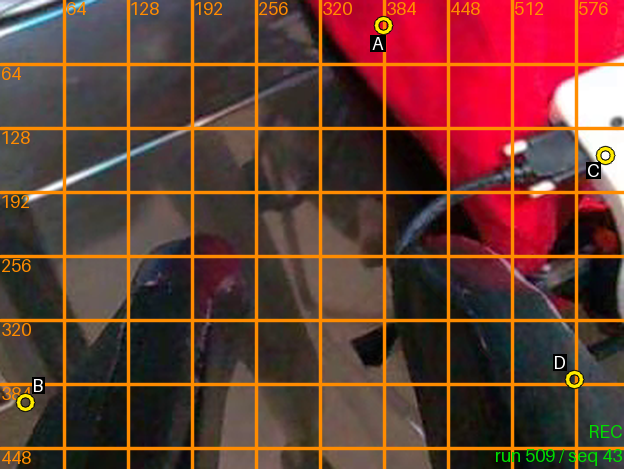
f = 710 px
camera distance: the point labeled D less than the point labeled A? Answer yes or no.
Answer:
Yes
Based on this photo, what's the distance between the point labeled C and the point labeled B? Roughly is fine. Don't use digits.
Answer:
Two hundred fourteen millimetres
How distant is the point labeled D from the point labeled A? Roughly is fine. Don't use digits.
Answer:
One hundred eighty-nine millimetres
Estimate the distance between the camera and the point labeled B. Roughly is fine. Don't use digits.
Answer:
Two hundred forty-two millimetres
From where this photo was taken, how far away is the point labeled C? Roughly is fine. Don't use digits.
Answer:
Two hundred forty-three millimetres
